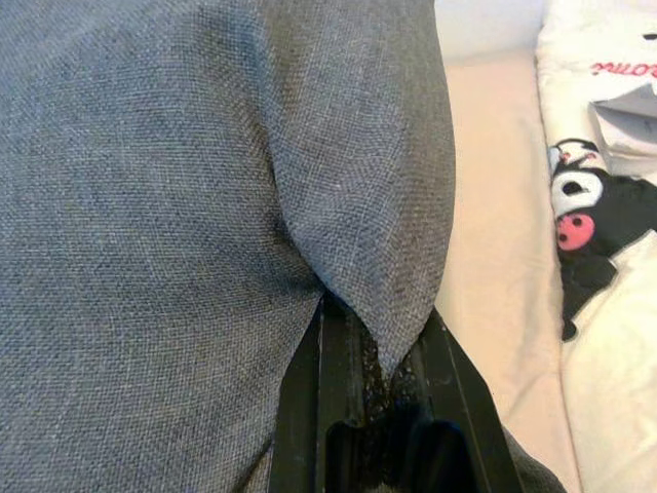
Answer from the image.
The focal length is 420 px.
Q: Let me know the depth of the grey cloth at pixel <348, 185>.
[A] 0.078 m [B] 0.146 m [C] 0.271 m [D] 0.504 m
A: A
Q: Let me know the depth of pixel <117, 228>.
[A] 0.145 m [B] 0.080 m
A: B
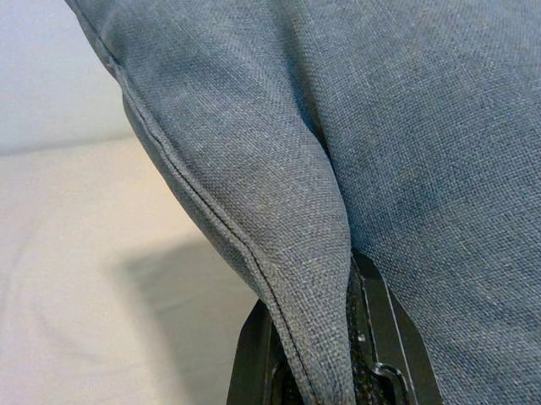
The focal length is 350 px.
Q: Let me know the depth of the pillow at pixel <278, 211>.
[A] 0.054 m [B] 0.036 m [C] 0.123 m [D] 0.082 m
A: D
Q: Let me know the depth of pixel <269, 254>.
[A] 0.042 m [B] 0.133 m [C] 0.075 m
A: C
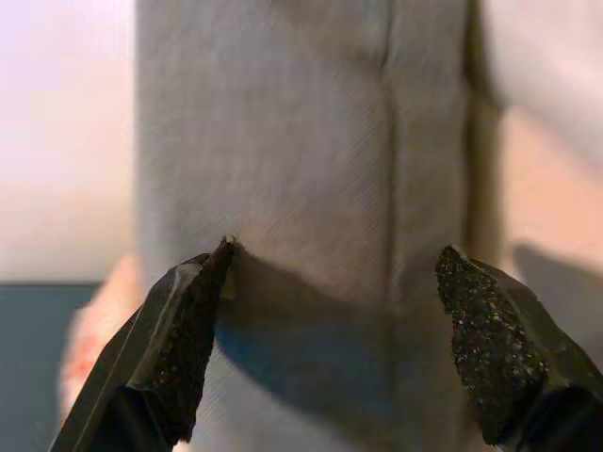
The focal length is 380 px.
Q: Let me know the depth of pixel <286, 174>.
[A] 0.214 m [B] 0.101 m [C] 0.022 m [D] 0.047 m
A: B
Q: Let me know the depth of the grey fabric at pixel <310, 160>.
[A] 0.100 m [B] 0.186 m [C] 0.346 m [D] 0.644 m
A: A
